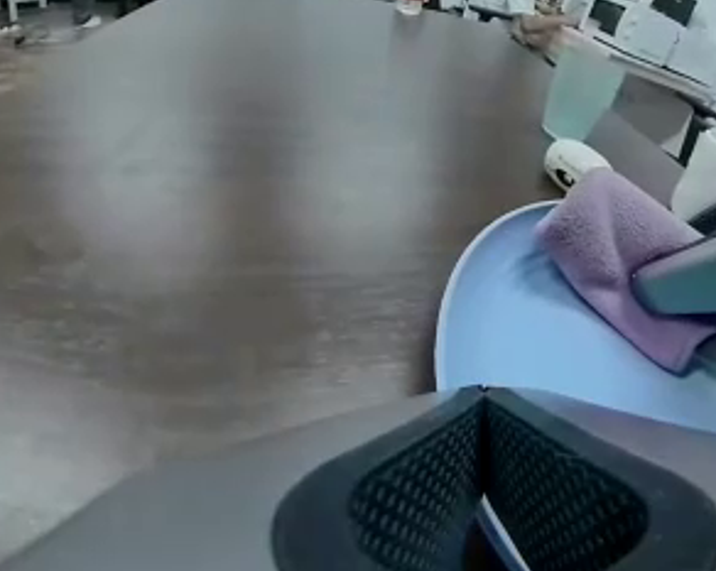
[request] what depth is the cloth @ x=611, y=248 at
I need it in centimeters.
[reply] 15.7 centimeters
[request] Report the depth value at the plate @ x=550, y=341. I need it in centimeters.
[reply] 16.7 centimeters
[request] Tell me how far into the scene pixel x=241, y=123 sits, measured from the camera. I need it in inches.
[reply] 11.7 inches
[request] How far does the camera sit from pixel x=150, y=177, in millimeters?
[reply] 240 millimeters
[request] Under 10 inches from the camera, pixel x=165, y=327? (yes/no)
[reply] yes
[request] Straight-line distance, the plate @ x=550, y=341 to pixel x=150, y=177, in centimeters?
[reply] 26.1 centimeters
